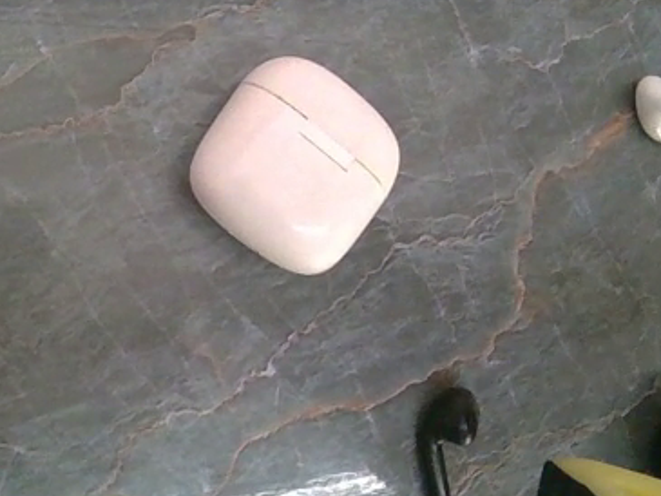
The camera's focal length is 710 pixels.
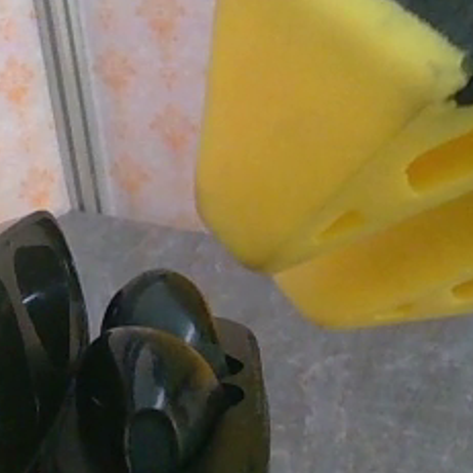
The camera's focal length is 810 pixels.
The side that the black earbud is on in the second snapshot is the left.
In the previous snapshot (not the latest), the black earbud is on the right.
